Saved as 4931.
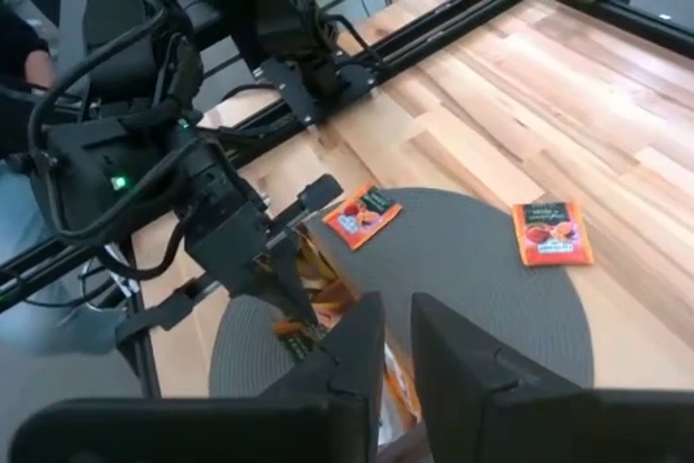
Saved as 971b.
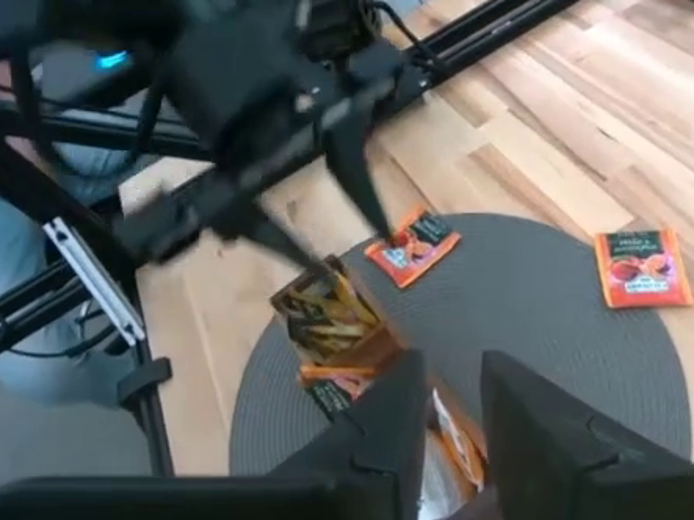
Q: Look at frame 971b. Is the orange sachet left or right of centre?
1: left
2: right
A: 2: right
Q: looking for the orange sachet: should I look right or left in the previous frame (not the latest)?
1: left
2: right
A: 2: right
